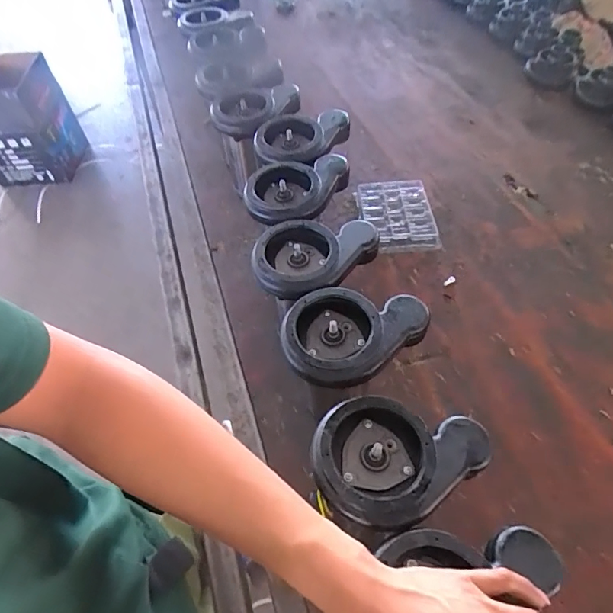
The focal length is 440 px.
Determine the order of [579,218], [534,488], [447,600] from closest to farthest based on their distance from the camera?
[447,600] < [534,488] < [579,218]

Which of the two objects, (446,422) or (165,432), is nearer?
(165,432)

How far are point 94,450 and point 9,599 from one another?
8.8cm

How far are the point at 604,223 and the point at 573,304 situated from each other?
24.9 cm

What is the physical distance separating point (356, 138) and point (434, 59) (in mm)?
473

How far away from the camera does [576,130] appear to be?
102.5 cm

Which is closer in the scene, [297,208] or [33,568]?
[33,568]

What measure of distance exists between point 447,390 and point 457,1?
1.409 metres

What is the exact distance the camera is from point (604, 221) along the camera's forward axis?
35.32 inches

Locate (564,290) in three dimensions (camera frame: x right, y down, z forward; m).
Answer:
(0.451, -0.027, 0.776)

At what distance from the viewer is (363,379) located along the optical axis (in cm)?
47.9

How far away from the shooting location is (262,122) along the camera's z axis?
76.5 centimetres

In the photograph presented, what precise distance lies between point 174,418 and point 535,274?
735mm

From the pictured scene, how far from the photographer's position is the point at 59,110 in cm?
216.0

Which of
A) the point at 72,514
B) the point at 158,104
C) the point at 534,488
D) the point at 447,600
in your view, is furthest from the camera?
the point at 158,104

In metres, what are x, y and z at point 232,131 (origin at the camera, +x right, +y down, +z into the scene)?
(-0.127, -0.303, 0.769)

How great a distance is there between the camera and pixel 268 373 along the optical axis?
70.3cm

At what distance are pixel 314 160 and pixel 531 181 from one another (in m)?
0.625

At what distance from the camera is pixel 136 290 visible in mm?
2129

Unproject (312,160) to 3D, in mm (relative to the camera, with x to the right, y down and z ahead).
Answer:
(9, -226, 689)

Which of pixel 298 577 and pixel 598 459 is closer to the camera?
pixel 298 577

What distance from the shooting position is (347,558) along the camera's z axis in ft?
0.995

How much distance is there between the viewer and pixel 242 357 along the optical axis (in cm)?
72.6
